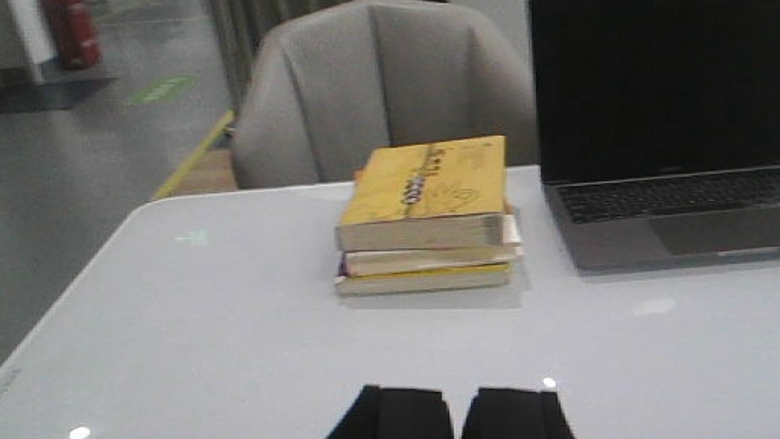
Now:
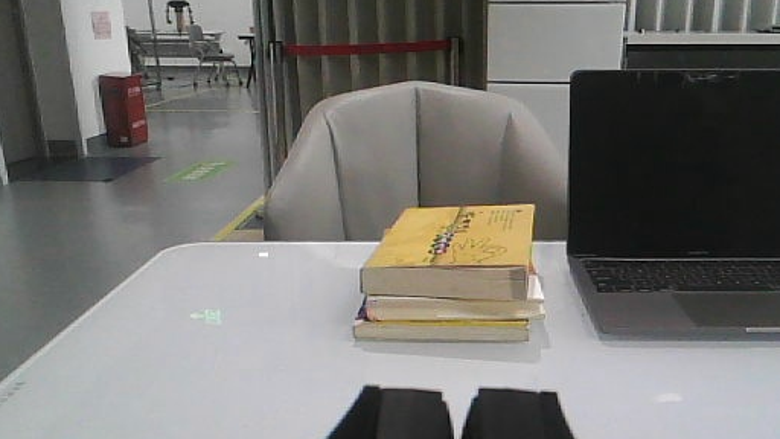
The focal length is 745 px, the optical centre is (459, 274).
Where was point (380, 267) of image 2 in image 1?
[355, 224]
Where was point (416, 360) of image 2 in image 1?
[400, 315]
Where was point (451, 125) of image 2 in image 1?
[414, 44]
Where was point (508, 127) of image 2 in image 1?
[470, 41]
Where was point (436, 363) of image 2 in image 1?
[421, 315]
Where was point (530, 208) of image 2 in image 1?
[499, 140]
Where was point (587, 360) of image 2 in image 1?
[566, 300]
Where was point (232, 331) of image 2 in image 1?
[215, 298]
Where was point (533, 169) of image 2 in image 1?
[500, 83]
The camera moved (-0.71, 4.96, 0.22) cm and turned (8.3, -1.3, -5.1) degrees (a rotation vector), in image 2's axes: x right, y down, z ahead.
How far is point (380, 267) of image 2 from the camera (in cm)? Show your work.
Same point in image 1: (355, 224)
Lens distortion: small
Corrected for the turn = (355, 224) rotated by (-8.3, 1.3, 5.1) degrees = (372, 324)
Parallax in y = 324 - 267 = 57 px
Pixels from centre = 324 - 274 = 50 px
Depth = (focal length * move down - pixels from centre * move ahead) / parallax = (745 * 4.96 - 50 * 0.22) / 57 = (3695.2 - 11) / 57 = 3684.2 / 57 = 64.6 cm
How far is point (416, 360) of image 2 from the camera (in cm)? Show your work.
Same point in image 1: (400, 315)
Lens distortion: small
Corrected for the turn = (400, 315) rotated by (-8.3, 1.3, 5.1) degrees = (408, 420)
Parallax in y = 420 - 360 = 60 px
Pixels from centre = 420 - 274 = 146 px
Depth = (focal length * move down - pixels from centre * move ahead) / parallax = (745 * 4.96 - 146 * 0.22) / 60 = (3695.2 - 32.12) / 60 = 3663.08 / 60 = 61.1 cm
